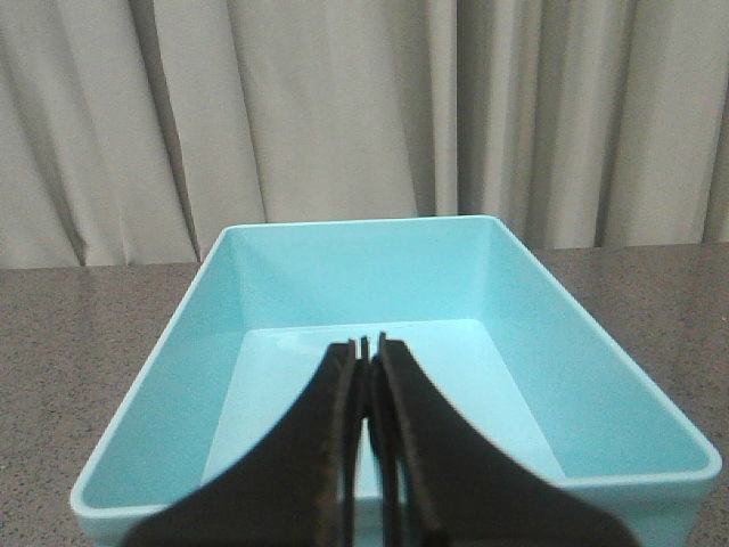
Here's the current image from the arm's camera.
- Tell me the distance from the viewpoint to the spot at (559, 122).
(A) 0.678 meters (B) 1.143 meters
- A
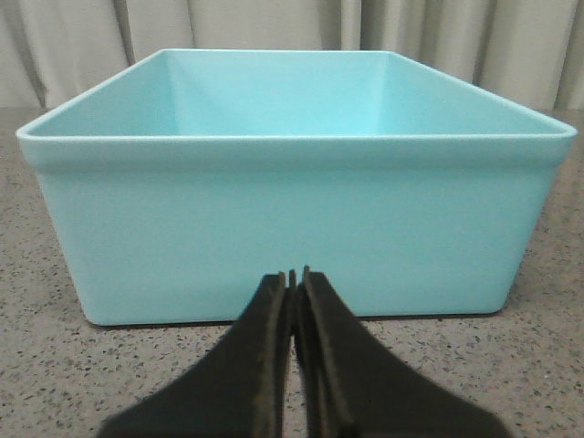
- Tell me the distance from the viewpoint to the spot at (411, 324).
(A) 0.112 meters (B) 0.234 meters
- B
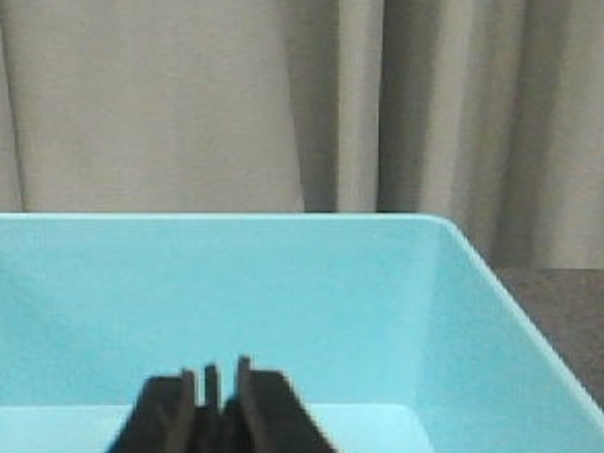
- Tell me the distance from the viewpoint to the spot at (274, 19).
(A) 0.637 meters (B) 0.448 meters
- A
